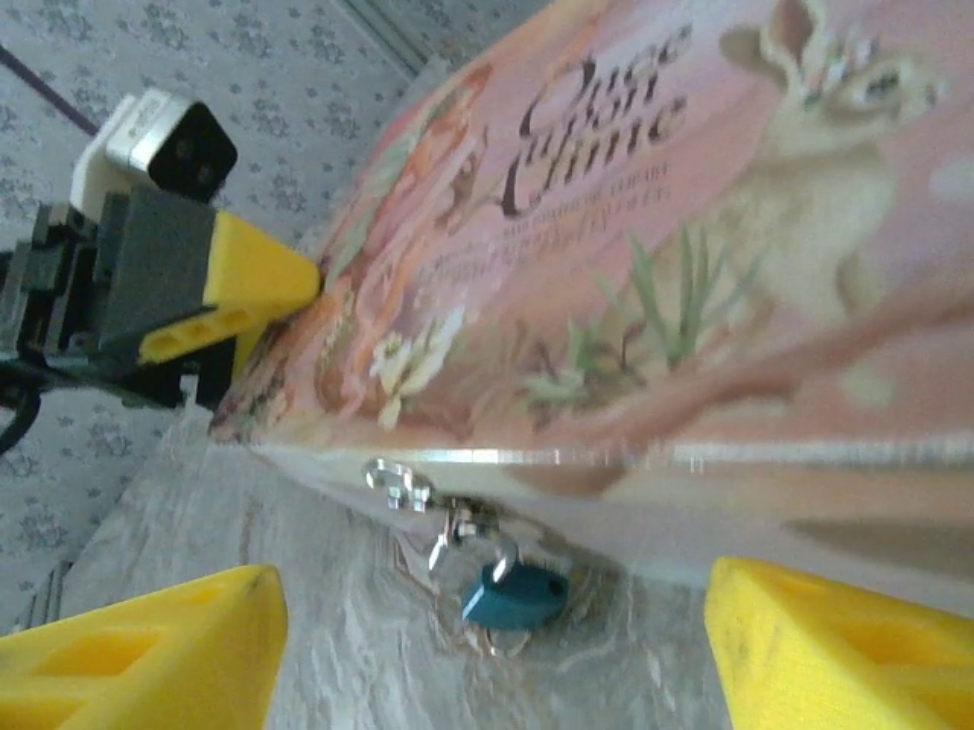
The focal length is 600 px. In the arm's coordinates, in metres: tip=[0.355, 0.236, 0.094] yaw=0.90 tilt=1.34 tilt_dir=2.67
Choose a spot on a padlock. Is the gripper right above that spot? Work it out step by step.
Padlock: pixel (519, 601)
Going straight down, the gripper lands at: (721, 711)
Error right in the image ≈ -0.038 m
Error up in the image ≈ 0.030 m
Image right, in the arm's axes = (cos(yaw), sin(yaw)) = (cos(0.90), sin(0.90)) = (0.622, 0.783)
Image up, in the arm's axes = (-sin(yaw), cos(yaw)) = (-0.783, 0.622)
Move = error right · image right + error up · image up = -0.038 · (0.622, 0.783) + 0.030 · (-0.783, 0.622) = (-0.047, -0.011) m
Target = tip + move = (0.355, 0.236) + (-0.047, -0.011) = (0.308, 0.225) m
Distance to move = √((-0.047)² + (-0.011)²) = 0.048 m
Lined up (within 0.02 m)? 0.048 ≥ 0.02, so no
